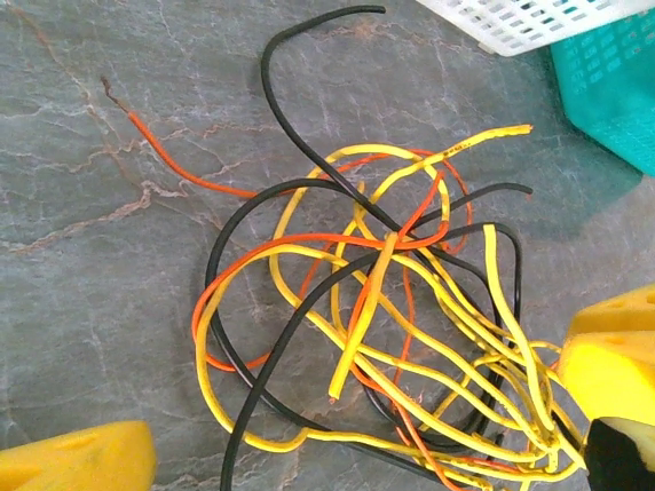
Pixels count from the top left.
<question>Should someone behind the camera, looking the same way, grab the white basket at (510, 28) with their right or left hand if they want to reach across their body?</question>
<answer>Left.</answer>
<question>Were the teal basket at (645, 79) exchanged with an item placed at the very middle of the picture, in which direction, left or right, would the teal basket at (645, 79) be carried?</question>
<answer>Left.</answer>
